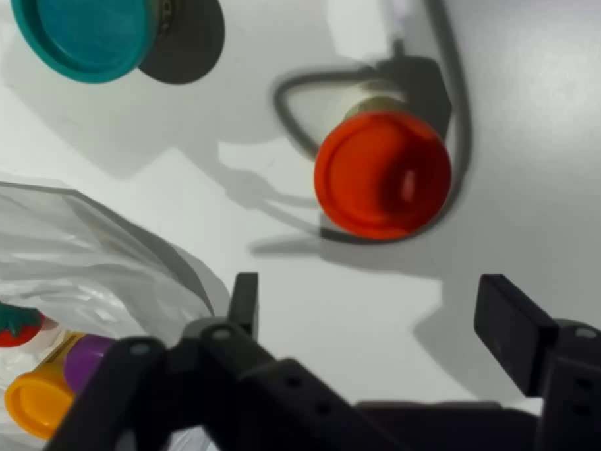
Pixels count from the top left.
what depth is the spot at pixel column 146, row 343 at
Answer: The camera is 4 in from the spot at pixel column 146, row 343.
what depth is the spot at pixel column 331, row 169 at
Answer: The camera is 7 in from the spot at pixel column 331, row 169.
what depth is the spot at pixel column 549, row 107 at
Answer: The camera is 8 in from the spot at pixel column 549, row 107.
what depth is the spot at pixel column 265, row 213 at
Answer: The camera is 10 in from the spot at pixel column 265, row 213.
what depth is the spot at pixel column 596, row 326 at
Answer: The camera is 10 in from the spot at pixel column 596, row 326.
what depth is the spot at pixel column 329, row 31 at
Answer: The camera is 8 in from the spot at pixel column 329, row 31.
